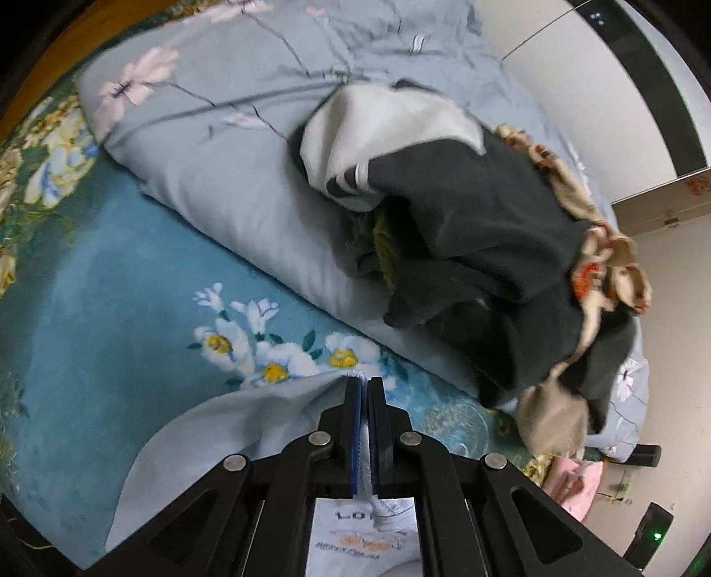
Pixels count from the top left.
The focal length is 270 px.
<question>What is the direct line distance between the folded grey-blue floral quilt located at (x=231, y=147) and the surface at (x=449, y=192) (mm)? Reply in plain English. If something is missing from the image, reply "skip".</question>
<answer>It's about 206mm.</answer>
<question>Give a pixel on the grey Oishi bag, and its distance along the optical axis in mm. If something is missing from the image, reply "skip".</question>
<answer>skip</answer>
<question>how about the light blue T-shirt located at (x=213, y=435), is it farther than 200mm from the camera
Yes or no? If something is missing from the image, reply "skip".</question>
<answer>No</answer>
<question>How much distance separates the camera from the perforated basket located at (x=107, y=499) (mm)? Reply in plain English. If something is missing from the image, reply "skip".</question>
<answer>skip</answer>
